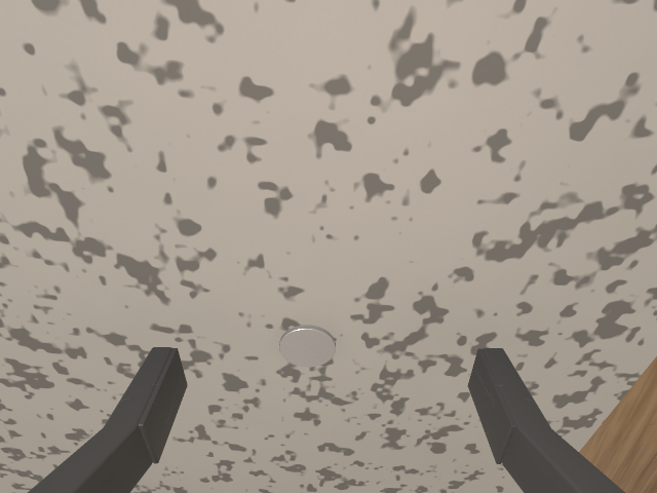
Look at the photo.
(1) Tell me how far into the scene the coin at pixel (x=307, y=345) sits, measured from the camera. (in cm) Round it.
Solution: 14 centimetres
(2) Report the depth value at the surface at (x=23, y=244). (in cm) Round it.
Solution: 12 centimetres
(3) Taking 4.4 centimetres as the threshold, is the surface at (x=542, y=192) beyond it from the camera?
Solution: yes
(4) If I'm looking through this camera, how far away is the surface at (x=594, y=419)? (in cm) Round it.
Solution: 16 centimetres
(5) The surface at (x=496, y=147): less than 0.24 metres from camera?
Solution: yes
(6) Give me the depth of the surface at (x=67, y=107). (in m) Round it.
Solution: 0.09 metres
